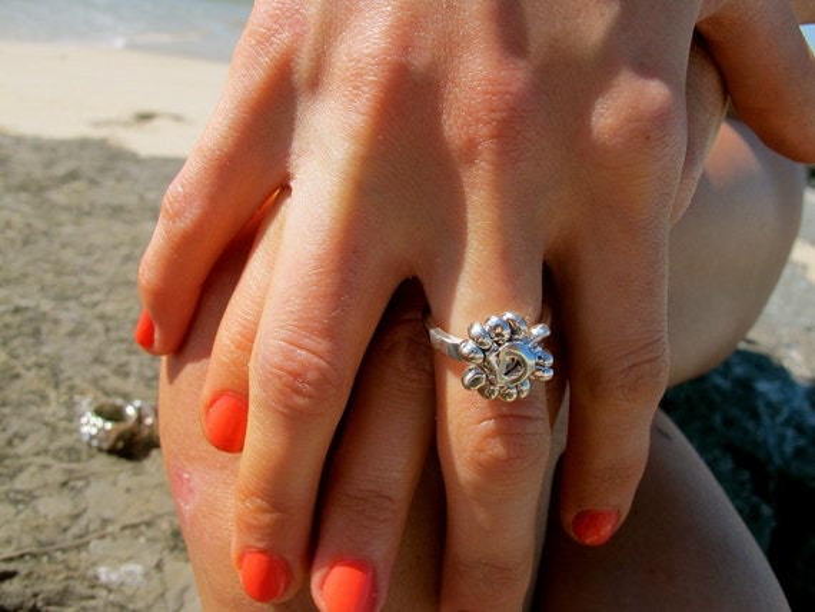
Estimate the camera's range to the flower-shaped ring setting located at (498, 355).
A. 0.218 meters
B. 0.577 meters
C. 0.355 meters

A

